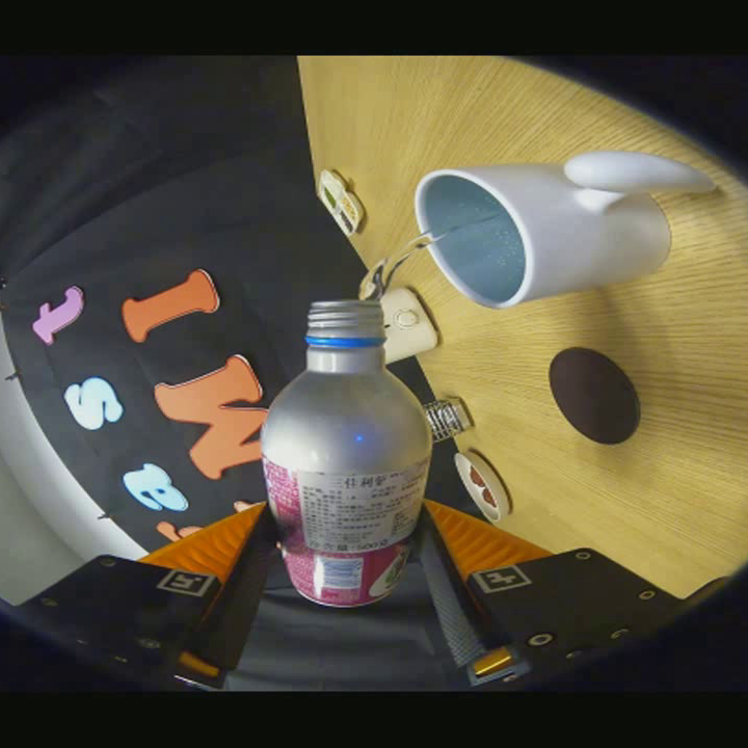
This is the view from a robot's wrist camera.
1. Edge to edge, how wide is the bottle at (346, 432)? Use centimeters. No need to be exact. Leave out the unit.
6
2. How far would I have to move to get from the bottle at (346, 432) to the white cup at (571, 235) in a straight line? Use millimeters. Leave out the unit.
119
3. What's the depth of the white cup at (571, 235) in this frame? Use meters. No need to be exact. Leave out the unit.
0.09
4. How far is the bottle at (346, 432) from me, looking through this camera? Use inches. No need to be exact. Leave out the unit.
4
